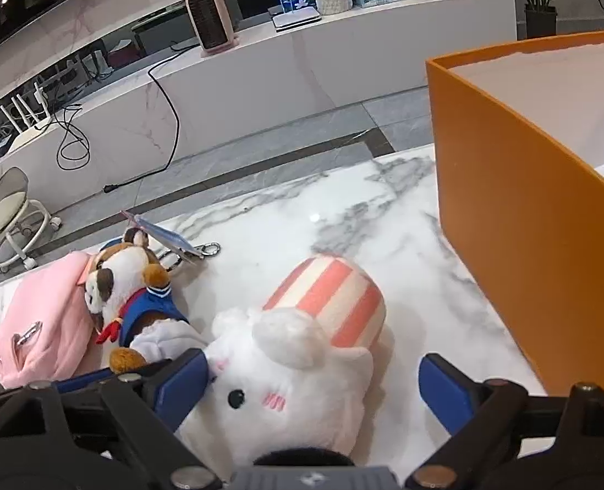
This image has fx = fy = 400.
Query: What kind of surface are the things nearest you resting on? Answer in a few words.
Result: A white tabletop with grey marbling
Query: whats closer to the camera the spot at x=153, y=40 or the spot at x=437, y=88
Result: spot at x=437, y=88
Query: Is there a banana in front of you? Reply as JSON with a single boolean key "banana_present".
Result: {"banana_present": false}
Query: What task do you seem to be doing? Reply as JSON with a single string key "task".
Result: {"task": "picking up a soft toy, probably to put it in the box"}
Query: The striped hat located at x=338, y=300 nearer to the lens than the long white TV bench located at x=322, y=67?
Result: yep
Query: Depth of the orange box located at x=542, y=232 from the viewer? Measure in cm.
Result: 14.2
